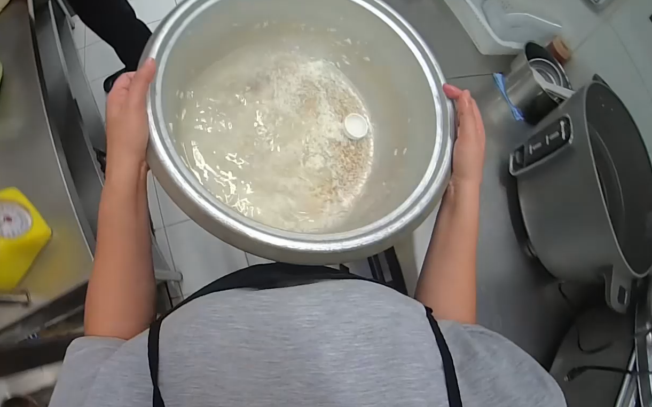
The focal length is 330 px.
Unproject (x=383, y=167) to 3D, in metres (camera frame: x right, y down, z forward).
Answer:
(0.091, -0.055, 0.504)

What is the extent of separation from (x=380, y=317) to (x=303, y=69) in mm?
419

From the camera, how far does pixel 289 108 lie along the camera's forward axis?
1.590 feet

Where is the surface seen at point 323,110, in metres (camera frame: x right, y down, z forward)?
(0.000, -0.146, 0.505)

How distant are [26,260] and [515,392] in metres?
0.682

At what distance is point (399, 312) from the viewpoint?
0.768 ft

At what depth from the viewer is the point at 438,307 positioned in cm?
36.1

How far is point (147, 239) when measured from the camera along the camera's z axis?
0.292 m

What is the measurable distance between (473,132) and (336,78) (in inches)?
10.67

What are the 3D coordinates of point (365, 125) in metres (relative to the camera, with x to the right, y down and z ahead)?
(0.067, -0.125, 0.518)

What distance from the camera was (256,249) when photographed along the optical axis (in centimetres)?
29.2

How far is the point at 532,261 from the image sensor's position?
592 millimetres

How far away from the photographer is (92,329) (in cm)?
25.6

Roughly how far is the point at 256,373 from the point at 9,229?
0.508 m

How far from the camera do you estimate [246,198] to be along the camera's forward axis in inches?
17.06

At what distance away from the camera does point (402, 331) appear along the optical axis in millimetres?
219
